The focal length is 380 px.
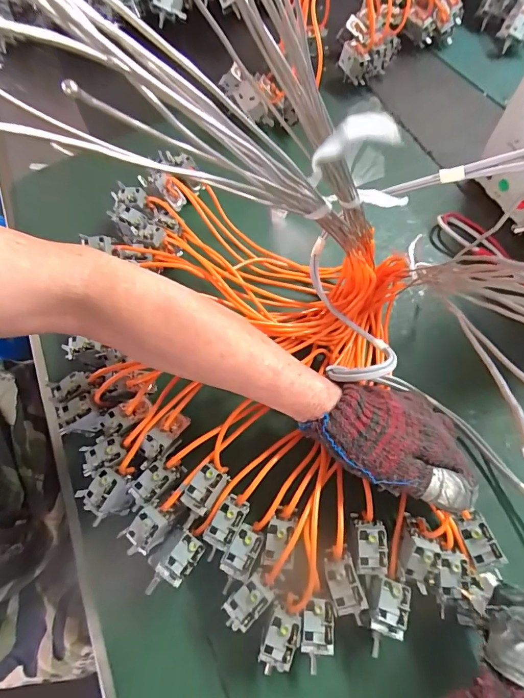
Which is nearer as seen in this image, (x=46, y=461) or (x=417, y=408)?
(x=417, y=408)

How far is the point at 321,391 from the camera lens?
12.29 inches

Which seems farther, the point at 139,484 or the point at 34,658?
the point at 34,658

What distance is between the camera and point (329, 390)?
0.317 m

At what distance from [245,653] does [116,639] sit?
11.5 cm

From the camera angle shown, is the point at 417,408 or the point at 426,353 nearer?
the point at 417,408

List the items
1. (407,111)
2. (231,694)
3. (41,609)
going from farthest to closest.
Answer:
(407,111) → (41,609) → (231,694)

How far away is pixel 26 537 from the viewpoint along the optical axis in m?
0.422

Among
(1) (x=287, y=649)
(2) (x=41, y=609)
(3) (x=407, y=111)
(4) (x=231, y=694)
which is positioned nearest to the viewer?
(1) (x=287, y=649)

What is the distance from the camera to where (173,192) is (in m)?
0.464

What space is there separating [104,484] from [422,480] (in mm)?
266

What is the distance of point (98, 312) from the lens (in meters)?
0.275

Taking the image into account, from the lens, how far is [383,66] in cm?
60.8

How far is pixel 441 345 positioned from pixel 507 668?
29.3 centimetres

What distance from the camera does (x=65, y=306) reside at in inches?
10.51

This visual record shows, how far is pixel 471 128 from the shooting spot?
2.055 ft

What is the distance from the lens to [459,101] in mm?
630

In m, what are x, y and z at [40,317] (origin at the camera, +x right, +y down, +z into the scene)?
(-0.152, -0.022, 0.262)

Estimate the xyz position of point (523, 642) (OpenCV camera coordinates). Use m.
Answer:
(0.161, 0.180, 0.234)

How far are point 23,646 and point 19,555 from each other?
8.7 cm

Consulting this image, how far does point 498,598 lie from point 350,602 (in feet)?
0.342

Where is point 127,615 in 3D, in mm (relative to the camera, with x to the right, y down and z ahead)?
(-121, 240, 343)

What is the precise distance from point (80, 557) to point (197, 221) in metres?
0.390
